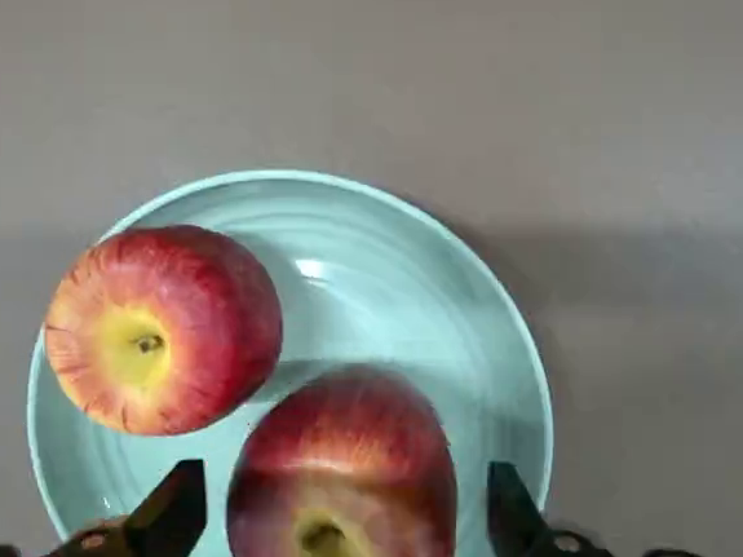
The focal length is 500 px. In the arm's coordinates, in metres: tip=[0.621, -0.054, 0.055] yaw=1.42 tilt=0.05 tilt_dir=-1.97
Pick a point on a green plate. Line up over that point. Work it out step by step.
Green plate: pixel (477, 327)
Spot straight below the gripper: (349, 470)
Offset right in the picture ≈ 0.043 m
Offset up in the picture ≈ 0.040 m
Picture right, in the arm's axes = (cos(yaw), sin(yaw)) = (cos(1.42), sin(1.42)) = (0.150, 0.989)
Picture up, in the arm's axes = (-sin(yaw), cos(yaw)) = (-0.989, 0.150)
Move = offset right × picture right + offset up × picture up = 0.043 × (0.150, 0.989) + 0.040 × (-0.989, 0.150) = (-0.033, 0.049) m
New position = tip + move = (0.621, -0.054) + (-0.033, 0.049) = (0.588, -0.005) m
Length of the move = √((-0.033)² + 0.049²) = 0.059 m
Lined up already (within 0.02 m)? 0.059 ≥ 0.02, so no
